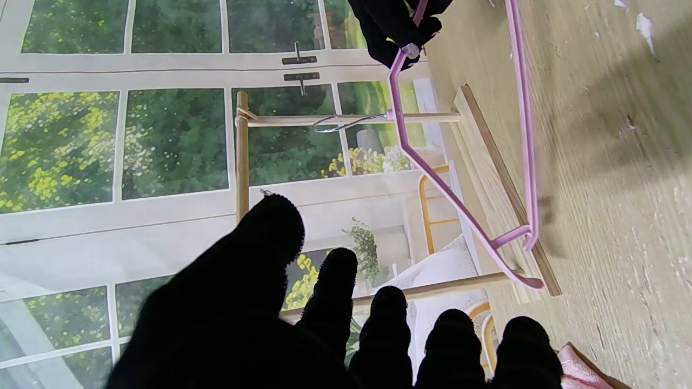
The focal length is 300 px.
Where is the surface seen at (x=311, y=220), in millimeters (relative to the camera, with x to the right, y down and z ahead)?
(-82, 48, 581)

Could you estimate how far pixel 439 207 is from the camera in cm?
57.9

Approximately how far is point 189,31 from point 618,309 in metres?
0.817

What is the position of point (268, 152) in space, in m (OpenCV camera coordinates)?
(-0.173, -0.088, 0.598)

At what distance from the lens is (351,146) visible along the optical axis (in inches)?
24.83

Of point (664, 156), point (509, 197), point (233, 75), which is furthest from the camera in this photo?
point (233, 75)

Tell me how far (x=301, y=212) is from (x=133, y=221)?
0.295 metres

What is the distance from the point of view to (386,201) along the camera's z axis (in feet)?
2.014

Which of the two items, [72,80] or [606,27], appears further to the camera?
[72,80]

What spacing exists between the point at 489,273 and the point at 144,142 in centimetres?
63.5

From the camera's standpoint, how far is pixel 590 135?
0.249 m

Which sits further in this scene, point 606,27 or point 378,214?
point 378,214

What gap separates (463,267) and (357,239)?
20.3 centimetres

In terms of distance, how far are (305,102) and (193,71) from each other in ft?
0.776

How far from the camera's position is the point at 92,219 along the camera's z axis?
1.653ft

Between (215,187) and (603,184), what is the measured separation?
1.864 feet

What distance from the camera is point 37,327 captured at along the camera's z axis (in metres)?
0.456

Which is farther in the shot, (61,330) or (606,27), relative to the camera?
(61,330)

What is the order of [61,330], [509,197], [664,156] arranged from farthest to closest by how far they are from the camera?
[61,330]
[509,197]
[664,156]

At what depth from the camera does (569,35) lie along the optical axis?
0.833 ft

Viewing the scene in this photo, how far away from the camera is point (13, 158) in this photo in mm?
498

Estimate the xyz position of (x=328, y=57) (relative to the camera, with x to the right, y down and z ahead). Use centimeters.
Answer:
(-5.7, -31.2, 66.4)

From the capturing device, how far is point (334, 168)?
61.4 centimetres
